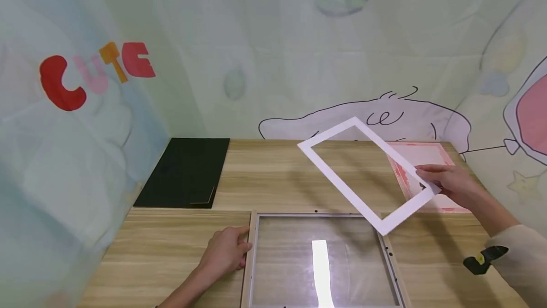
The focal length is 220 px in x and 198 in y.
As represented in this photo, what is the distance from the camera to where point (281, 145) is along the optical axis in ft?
2.519

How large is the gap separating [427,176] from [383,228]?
0.194 meters

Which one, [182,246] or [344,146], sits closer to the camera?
[182,246]

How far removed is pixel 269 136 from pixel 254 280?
1.565ft

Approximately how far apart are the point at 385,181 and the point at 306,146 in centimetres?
29.0

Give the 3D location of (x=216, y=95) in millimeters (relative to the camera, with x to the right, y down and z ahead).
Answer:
(-166, -191, 660)

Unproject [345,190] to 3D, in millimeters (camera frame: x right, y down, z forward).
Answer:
(162, 90, 501)

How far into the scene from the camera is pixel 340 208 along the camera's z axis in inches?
22.52

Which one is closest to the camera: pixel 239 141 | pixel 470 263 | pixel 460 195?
pixel 470 263

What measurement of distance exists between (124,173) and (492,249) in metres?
0.791

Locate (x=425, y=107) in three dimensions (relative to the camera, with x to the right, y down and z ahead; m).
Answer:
(0.472, -0.161, 0.684)

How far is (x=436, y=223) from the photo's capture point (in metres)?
0.569

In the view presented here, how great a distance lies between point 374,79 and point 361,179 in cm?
32.1

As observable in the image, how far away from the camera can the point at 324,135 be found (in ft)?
1.949

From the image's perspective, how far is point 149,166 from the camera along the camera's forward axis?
26.06 inches

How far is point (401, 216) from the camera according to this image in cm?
47.1

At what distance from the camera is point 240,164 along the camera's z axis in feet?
2.302

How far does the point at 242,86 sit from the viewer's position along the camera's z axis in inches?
25.16

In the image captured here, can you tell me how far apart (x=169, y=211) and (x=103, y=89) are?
348 millimetres

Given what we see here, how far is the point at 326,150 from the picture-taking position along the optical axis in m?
0.773

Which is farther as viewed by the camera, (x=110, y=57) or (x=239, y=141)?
(x=239, y=141)

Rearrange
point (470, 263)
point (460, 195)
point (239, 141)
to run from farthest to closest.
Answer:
1. point (239, 141)
2. point (460, 195)
3. point (470, 263)

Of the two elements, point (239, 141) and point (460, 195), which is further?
point (239, 141)
